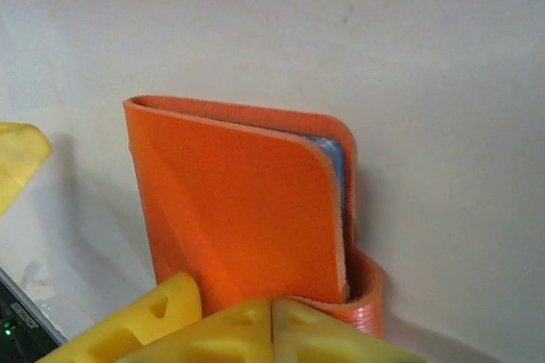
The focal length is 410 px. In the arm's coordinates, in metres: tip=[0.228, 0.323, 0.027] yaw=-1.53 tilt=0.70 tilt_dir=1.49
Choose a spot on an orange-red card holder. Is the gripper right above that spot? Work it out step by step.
Orange-red card holder: pixel (237, 203)
Where the gripper would land: (313, 283)
Error right in the image ~ -0.014 m
Error up in the image ~ 0.024 m
Image right, in the arm's axes = (cos(yaw), sin(yaw)) = (cos(-1.53), sin(-1.53)) = (0.041, -0.999)
Image up, in the arm's axes = (-sin(yaw), cos(yaw)) = (0.999, 0.041)
Move = error right * image right + error up * image up = -0.014 * (0.041, -0.999) + 0.024 * (0.999, 0.041) = (0.023, 0.015) m
New position = tip + move = (0.228, 0.323) + (0.023, 0.015) = (0.251, 0.338) m
Distance to move = sqrt(0.023**2 + 0.015**2) = 0.027 m
Lined up (within 0.02 m)? 0.027 >= 0.02, so no
